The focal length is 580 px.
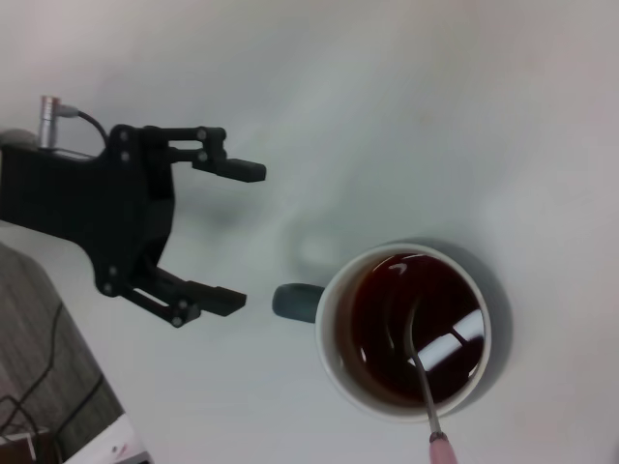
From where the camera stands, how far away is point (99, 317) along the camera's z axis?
1.404 ft

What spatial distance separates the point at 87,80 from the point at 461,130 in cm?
27.7

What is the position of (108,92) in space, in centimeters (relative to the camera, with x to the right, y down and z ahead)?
(-15.1, -10.3, 43.1)

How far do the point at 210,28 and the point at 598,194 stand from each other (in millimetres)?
269

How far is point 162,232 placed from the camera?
1.015 ft

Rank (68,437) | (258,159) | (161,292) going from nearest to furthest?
(161,292) < (258,159) < (68,437)

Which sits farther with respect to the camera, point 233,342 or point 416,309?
point 233,342

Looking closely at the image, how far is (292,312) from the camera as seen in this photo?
0.346 metres

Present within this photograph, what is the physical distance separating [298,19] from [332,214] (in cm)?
13.0

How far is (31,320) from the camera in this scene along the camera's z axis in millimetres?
1539

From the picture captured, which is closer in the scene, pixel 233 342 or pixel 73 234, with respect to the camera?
pixel 73 234

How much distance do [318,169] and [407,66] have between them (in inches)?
3.24

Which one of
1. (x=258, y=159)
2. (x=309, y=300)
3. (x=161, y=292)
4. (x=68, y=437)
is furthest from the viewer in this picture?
(x=68, y=437)

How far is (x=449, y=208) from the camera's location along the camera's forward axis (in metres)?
0.340

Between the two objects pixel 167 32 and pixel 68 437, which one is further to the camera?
pixel 68 437

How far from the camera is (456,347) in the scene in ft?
1.055

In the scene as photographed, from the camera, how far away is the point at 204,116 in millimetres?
402

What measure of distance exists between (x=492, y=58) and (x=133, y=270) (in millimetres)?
231

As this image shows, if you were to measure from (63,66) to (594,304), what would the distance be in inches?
15.73

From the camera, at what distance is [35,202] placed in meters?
0.316

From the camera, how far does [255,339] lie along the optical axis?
0.378m

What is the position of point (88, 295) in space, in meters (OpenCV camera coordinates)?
(-0.167, 0.045, 0.433)

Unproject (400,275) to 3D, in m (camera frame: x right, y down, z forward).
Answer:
(0.048, 0.024, 0.333)
